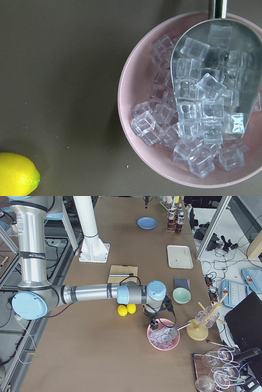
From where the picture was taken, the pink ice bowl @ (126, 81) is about 27.1cm away.
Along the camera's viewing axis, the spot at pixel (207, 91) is 26.3cm out.
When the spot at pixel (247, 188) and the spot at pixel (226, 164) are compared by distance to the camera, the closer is the spot at pixel (226, 164).
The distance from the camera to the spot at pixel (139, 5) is 35.7cm.
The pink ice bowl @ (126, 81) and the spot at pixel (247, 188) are 26.1cm apart.
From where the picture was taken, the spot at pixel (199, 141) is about 27.3cm away.
